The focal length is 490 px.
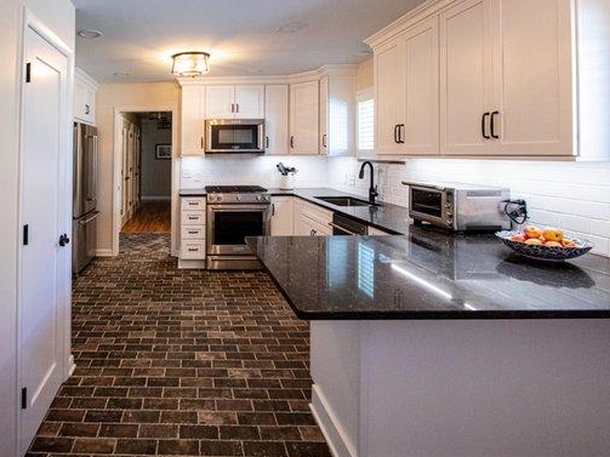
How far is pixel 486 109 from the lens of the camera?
8.22ft

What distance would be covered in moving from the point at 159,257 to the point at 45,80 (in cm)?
462

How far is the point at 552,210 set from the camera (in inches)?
98.3

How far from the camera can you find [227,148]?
6.14 metres

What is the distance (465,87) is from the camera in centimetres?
271

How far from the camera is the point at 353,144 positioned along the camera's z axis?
5.63 meters

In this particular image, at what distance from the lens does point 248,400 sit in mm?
2681

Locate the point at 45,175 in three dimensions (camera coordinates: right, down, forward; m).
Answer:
(-1.30, -0.27, 2.50)

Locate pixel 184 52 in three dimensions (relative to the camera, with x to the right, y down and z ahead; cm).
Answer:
(-115, -169, 478)

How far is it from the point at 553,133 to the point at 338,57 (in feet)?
11.2

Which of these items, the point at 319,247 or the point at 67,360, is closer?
the point at 319,247

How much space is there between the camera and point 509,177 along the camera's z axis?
2852 mm

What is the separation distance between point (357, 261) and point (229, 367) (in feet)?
4.86

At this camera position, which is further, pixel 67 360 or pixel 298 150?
pixel 298 150

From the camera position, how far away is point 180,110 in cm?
662

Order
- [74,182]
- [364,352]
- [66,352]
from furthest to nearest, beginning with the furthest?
[74,182]
[66,352]
[364,352]

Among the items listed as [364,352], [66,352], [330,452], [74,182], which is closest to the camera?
[364,352]

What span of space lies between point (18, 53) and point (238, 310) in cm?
284

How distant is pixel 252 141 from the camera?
242 inches

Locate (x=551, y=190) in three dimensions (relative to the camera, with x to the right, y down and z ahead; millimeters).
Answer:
(1259, -192, 2501)

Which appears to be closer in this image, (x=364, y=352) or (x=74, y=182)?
(x=364, y=352)

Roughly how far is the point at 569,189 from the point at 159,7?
113 inches

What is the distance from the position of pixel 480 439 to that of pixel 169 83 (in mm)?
6082
